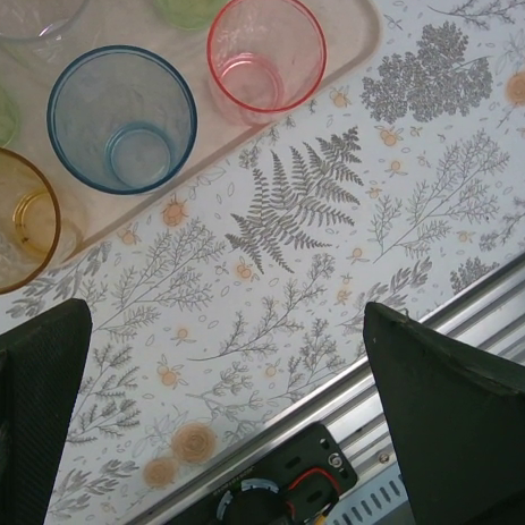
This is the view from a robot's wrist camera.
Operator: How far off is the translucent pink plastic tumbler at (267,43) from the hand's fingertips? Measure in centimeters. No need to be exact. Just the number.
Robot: 31
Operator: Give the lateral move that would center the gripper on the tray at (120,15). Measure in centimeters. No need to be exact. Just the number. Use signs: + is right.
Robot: -9
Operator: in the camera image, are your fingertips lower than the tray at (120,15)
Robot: yes
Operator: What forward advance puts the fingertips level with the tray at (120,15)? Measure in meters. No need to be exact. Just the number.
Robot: 0.32
